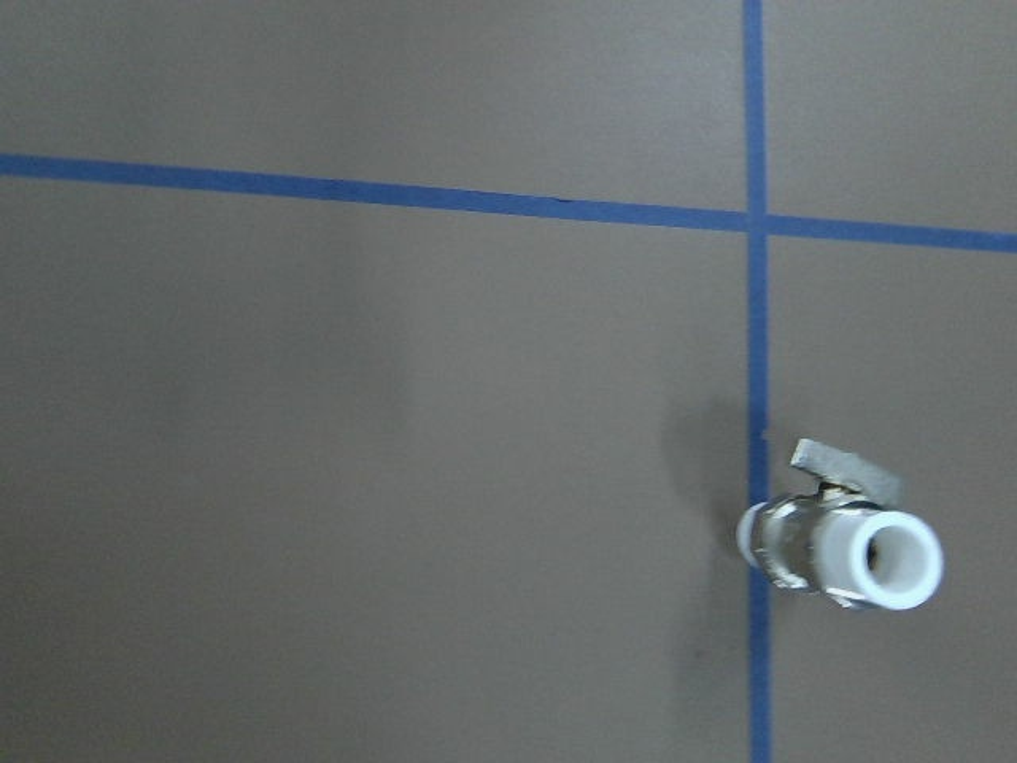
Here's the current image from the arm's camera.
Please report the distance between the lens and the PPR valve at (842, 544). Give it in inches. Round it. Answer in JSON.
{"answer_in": 10}
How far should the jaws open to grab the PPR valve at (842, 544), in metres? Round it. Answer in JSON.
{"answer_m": 0.08}
